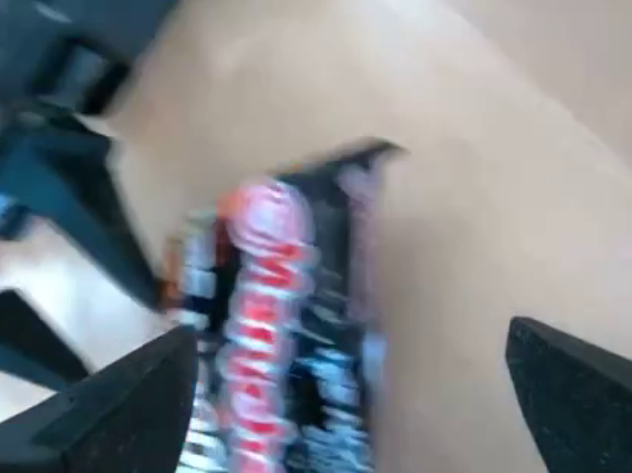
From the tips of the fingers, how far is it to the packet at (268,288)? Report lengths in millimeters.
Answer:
About 38mm straight-line.
